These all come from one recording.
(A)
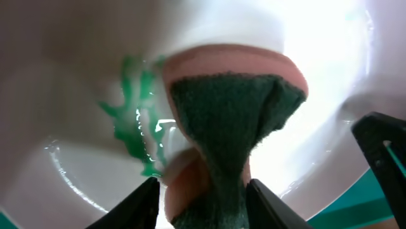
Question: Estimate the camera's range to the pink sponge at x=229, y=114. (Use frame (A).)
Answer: 7.7 cm

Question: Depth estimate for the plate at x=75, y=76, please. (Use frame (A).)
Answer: 7.5 cm

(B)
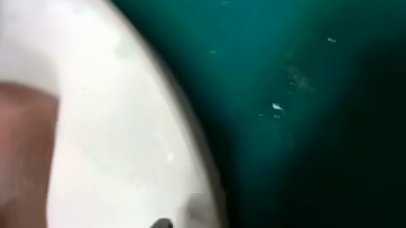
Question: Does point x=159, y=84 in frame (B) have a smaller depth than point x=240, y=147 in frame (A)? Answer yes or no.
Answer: no

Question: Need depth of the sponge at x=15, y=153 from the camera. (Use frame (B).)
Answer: 12.6 cm

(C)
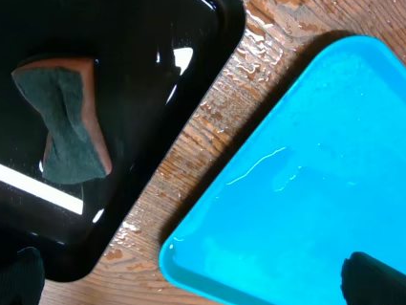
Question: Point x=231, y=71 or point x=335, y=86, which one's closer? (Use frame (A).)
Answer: point x=231, y=71

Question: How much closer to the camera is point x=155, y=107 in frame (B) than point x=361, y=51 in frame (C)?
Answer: 16.2 cm

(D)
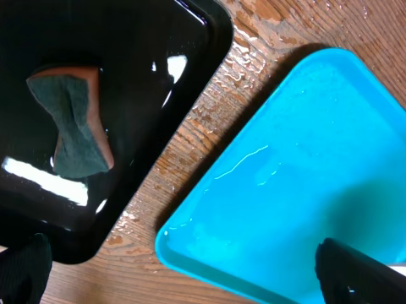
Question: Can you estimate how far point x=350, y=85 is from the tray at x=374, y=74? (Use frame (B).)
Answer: 0.6 cm

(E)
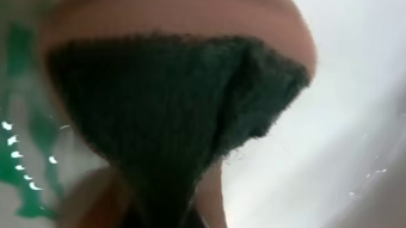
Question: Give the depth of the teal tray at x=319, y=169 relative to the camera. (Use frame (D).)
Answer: 33.3 cm

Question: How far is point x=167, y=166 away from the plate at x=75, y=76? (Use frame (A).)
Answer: 6.0 cm

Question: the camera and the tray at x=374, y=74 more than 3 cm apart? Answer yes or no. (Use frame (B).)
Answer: yes

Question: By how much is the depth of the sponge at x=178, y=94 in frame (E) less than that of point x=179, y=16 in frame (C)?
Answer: 16.0 cm

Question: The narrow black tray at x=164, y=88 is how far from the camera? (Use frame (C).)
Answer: 25.0 cm

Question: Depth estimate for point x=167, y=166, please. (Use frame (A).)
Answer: 10.9 cm

